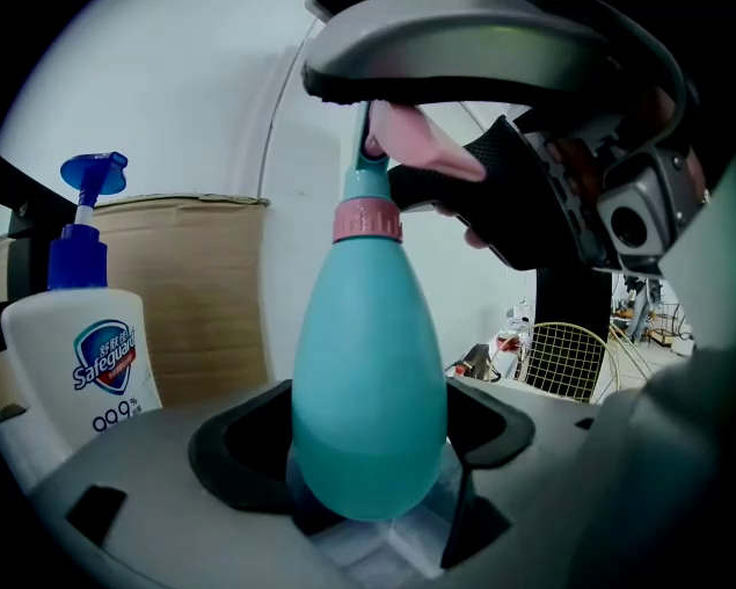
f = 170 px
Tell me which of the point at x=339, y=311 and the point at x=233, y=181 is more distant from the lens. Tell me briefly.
Probably the point at x=233, y=181.
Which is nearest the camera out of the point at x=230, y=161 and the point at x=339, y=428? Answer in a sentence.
It looks like the point at x=339, y=428 is nearer.
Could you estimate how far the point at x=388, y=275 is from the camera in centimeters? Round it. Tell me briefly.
About 6 cm.
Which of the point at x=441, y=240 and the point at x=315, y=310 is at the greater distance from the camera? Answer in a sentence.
The point at x=441, y=240 is farther.
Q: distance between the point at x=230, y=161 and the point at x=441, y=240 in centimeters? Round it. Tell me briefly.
Close to 76 cm.
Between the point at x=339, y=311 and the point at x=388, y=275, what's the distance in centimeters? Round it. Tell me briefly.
approx 2 cm
